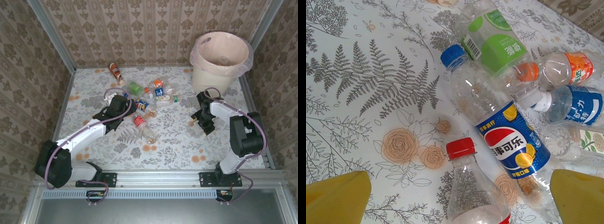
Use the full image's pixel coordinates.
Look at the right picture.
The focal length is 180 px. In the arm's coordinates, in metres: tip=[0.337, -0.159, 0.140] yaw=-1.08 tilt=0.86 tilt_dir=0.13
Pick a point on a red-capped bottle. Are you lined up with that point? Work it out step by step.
Red-capped bottle: pixel (466, 186)
Going straight down, the gripper lands at: (417, 177)
Error right in the picture ≈ 0.041 m
Error up in the picture ≈ -0.008 m
Picture right, in the arm's axes = (cos(yaw), sin(yaw)) = (cos(-1.08), sin(-1.08)) = (0.471, -0.882)
Picture up, in the arm's axes = (-sin(yaw), cos(yaw)) = (0.882, 0.471)
Move = error right × picture right + error up × picture up = 0.041 × (0.471, -0.882) + (-0.008) × (0.882, 0.471) = (0.012, -0.040) m
New position = tip + move = (0.337, -0.159) + (0.012, -0.040) = (0.349, -0.199) m
Length of the move = √(0.012² + (-0.040)²) = 0.042 m
Lined up (within 0.02 m)? 0.042 ≥ 0.02, so no
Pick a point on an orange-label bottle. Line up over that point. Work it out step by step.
Orange-label bottle: pixel (569, 67)
Going straight down, the gripper lands at: (417, 177)
Error right in the picture ≈ 0.212 m
Error up in the picture ≈ 0.157 m
Picture right, in the arm's axes = (cos(yaw), sin(yaw)) = (cos(-1.08), sin(-1.08)) = (0.471, -0.882)
Picture up, in the arm's axes = (-sin(yaw), cos(yaw)) = (0.882, 0.471)
Move = error right × picture right + error up × picture up = 0.212 × (0.471, -0.882) + 0.157 × (0.882, 0.471) = (0.238, -0.113) m
New position = tip + move = (0.337, -0.159) + (0.238, -0.113) = (0.575, -0.272) m
Length of the move = √(0.238² + (-0.113)²) = 0.263 m
Lined up to begin with (within 0.02 m)? 0.263 ≥ 0.02, so no
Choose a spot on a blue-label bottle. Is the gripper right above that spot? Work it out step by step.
Blue-label bottle: pixel (513, 142)
Going straight down, the gripper lands at: (417, 177)
Error right in the picture ≈ 0.090 m
Error up in the picture ≈ 0.036 m
Picture right, in the arm's axes = (cos(yaw), sin(yaw)) = (cos(-1.08), sin(-1.08)) = (0.471, -0.882)
Picture up, in the arm's axes = (-sin(yaw), cos(yaw)) = (0.882, 0.471)
Move = error right × picture right + error up × picture up = 0.090 × (0.471, -0.882) + 0.036 × (0.882, 0.471) = (0.074, -0.062) m
New position = tip + move = (0.337, -0.159) + (0.074, -0.062) = (0.411, -0.221) m
Length of the move = √(0.074² + (-0.062)²) = 0.097 m
Lined up (within 0.02 m)? 0.097 ≥ 0.02, so no
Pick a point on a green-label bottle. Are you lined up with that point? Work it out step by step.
Green-label bottle: pixel (492, 42)
Going straight down, the gripper lands at: (417, 177)
Error right in the picture ≈ 0.075 m
Error up in the picture ≈ 0.163 m
Picture right, in the arm's axes = (cos(yaw), sin(yaw)) = (cos(-1.08), sin(-1.08)) = (0.471, -0.882)
Picture up, in the arm's axes = (-sin(yaw), cos(yaw)) = (0.882, 0.471)
Move = error right × picture right + error up × picture up = 0.075 × (0.471, -0.882) + 0.163 × (0.882, 0.471) = (0.179, 0.011) m
New position = tip + move = (0.337, -0.159) + (0.179, 0.011) = (0.516, -0.148) m
Length of the move = √(0.179² + 0.011²) = 0.179 m
Lined up (within 0.02 m)? 0.179 ≥ 0.02, so no
